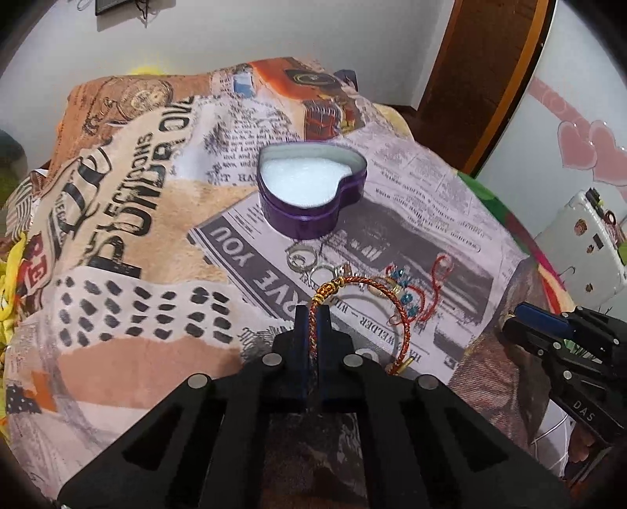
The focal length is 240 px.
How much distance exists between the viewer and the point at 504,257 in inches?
6.99

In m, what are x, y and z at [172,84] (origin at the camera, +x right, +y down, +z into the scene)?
(-0.311, -0.368, 0.361)

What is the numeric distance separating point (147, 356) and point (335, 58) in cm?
170.0

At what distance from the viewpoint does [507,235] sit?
21.3cm

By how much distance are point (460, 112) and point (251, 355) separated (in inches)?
80.70

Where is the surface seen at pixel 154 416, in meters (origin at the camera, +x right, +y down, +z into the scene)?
(-0.046, 0.047, 0.046)

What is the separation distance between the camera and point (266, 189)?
0.172 meters

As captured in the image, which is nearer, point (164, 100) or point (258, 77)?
point (164, 100)

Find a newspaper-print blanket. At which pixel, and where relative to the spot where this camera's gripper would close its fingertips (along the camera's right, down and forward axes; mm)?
[137,235], offset (-124, -47, 5)

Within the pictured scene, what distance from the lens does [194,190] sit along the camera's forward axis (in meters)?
0.194

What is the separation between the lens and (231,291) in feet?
0.475

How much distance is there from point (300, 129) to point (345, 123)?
9.5 centimetres

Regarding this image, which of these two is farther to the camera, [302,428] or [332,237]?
[332,237]

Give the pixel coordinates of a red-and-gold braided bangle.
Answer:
(395,304)

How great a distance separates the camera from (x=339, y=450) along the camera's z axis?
0.273 feet

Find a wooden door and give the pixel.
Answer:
(482, 78)

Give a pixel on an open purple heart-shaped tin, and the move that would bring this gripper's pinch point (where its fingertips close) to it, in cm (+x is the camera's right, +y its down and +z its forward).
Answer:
(313, 192), offset (0.0, -8.3, 5.7)

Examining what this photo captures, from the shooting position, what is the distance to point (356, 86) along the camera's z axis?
1.152m

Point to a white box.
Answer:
(584,251)

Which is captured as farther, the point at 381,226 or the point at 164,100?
the point at 164,100

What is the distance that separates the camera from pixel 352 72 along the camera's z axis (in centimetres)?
109.8

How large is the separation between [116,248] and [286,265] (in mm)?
122
